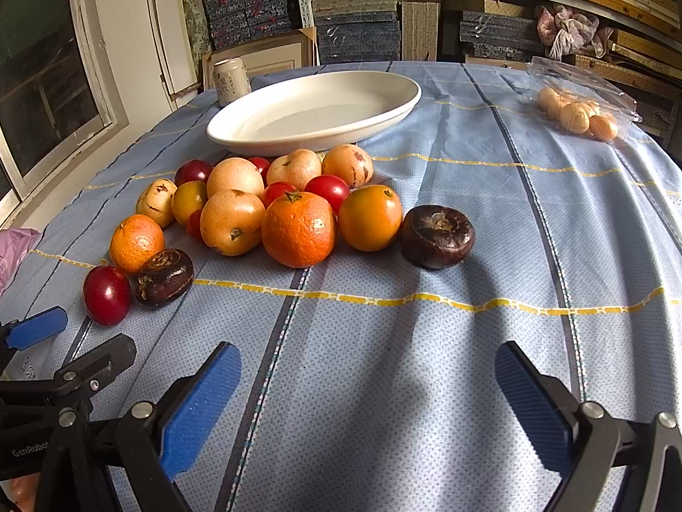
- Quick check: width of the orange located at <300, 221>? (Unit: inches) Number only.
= 1.7
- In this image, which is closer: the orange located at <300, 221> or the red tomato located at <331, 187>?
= orange
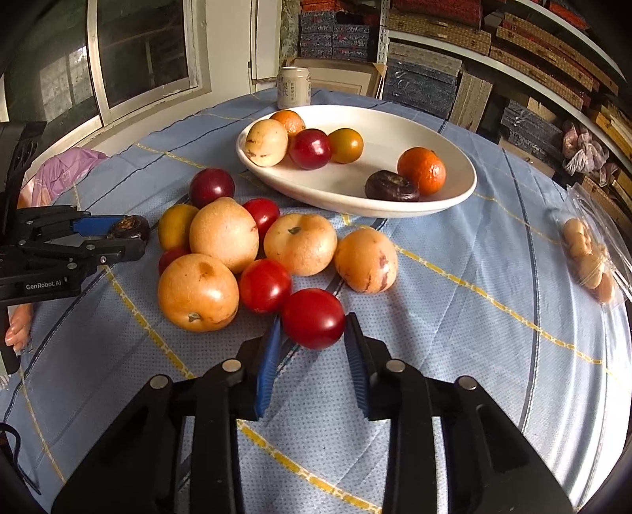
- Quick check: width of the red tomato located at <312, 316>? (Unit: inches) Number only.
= 1.2
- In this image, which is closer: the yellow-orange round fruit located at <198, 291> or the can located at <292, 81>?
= yellow-orange round fruit
